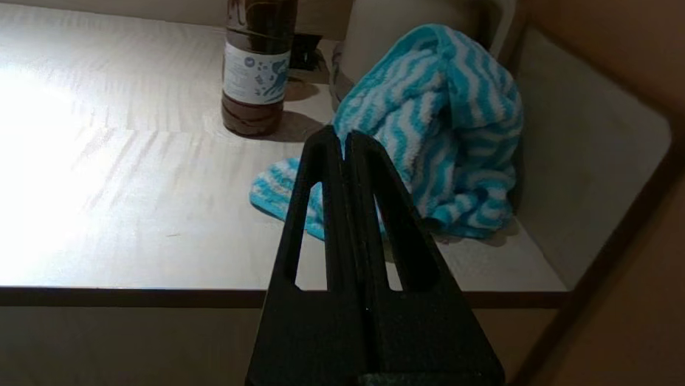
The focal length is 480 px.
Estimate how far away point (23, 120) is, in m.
0.459
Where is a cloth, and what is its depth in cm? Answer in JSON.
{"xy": [433, 102], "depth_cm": 37.9}
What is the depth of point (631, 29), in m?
0.363
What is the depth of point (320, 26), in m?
0.771
